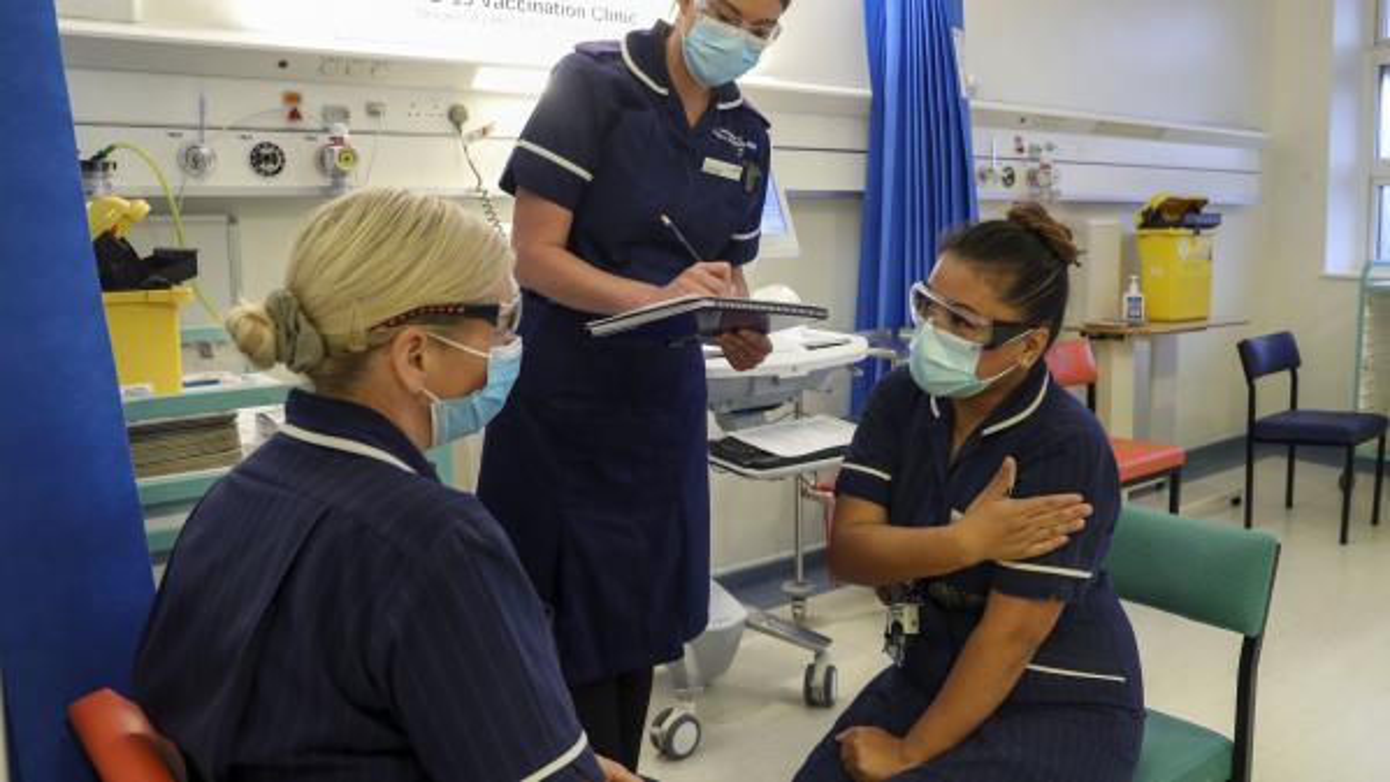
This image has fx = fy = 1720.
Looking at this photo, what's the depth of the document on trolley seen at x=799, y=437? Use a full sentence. The document on trolley seen at x=799, y=437 is at a depth of 291 cm.
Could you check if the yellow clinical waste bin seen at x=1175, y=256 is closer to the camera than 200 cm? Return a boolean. false
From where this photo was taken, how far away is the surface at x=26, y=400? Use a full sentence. The surface at x=26, y=400 lies at roughly 164 cm from the camera.
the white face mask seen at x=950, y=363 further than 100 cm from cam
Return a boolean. true
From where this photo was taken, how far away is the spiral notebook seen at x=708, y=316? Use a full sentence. Looking through the camera, the spiral notebook seen at x=708, y=316 is about 200 cm away.
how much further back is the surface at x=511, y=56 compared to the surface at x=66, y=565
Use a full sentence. Depth-wise, the surface at x=511, y=56 exceeds the surface at x=66, y=565 by 138 cm.
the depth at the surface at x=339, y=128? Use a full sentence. The surface at x=339, y=128 lies at roughly 276 cm from the camera.
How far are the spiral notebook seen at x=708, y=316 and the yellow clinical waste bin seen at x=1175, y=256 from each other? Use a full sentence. The distance separating the spiral notebook seen at x=708, y=316 and the yellow clinical waste bin seen at x=1175, y=256 is roughly 263 cm.
